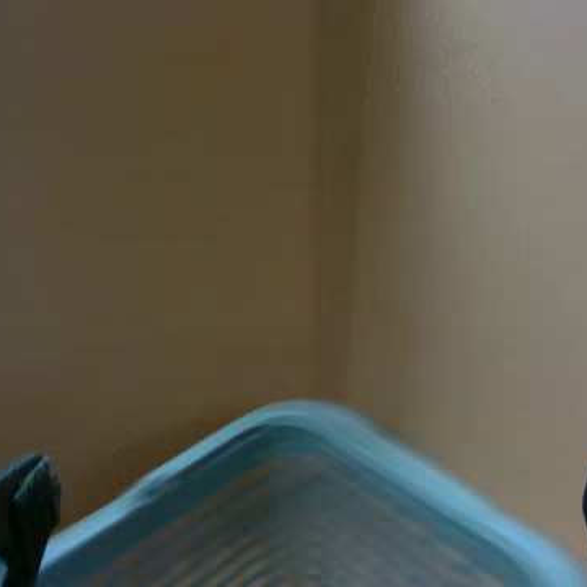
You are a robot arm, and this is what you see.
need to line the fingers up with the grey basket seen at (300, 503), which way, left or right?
left
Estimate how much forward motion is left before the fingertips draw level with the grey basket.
0.290 m
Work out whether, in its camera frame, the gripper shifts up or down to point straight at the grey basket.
down
